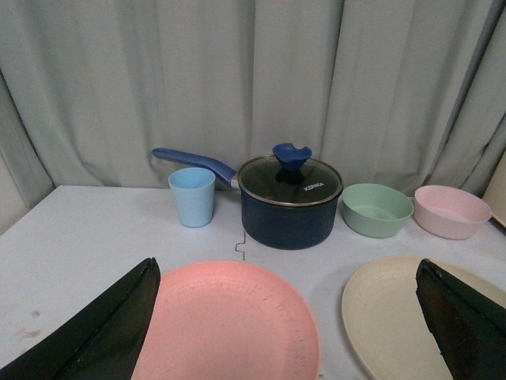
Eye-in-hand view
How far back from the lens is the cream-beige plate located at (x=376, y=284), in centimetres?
about 42.6 centimetres

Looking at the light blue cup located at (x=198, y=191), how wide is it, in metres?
about 0.063 metres

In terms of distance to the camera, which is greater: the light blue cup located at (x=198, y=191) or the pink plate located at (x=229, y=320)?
the light blue cup

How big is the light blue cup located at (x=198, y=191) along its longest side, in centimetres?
about 10.3 centimetres

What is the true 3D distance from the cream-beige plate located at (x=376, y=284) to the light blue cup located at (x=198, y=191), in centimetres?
about 29.4 centimetres

